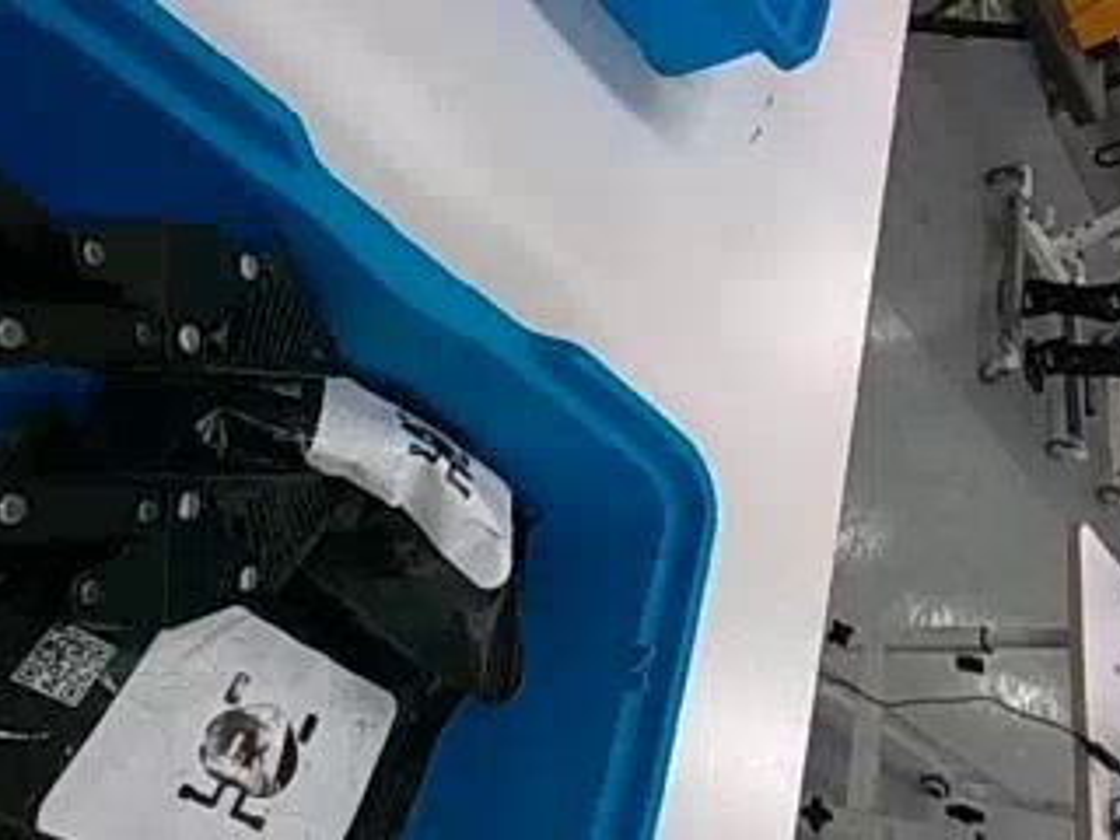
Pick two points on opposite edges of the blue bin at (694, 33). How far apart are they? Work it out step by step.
Physical size ≈ 9.1 cm
Edge pixels: (631, 38), (820, 38)
Apparent size = 820 − 631 = 189 px
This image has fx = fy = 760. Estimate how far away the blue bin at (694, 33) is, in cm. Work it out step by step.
Depth = focal length × physical size ÷ apparent size = 760 × 9.1 ÷ 189 = 36.6 cm
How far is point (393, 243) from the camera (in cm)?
19.3
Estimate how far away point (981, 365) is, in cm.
270.7
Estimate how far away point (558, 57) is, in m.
0.35
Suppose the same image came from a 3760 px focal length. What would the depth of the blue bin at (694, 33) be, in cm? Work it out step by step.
Depth = focal length × physical size ÷ apparent size = 3760 × 9.1 ÷ 189 = 181.0 cm
